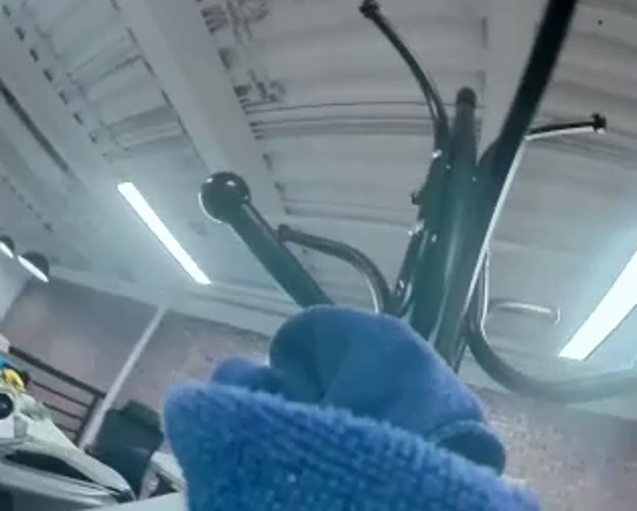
Range to the blue cloth @ [347, 499] (m)? Number only.
0.05
Which has the larger depth value, the surface at [508, 420] or the surface at [108, 315]?
surface at [108, 315]
How far does the surface at [500, 76] lie from the point of view of this shot (m)? Number only.
1.09
The surface at [86, 382] is how far from the camera (m)? Number only.
3.34
How far from the surface at [500, 76] is the surface at [534, 88] (m)? Number only.
1.32
